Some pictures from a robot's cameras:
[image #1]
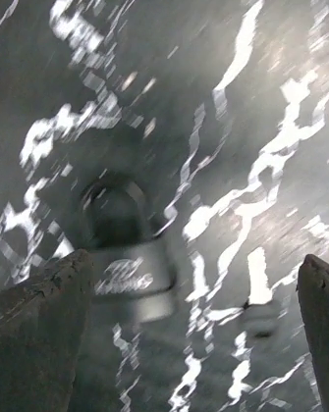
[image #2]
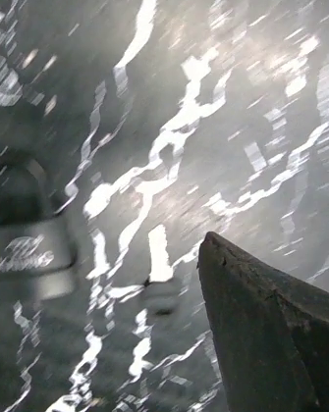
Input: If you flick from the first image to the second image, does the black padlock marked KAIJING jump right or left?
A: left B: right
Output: A: left
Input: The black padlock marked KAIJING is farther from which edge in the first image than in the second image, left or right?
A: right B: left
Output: B: left
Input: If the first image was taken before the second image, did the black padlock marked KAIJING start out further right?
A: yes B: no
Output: A: yes
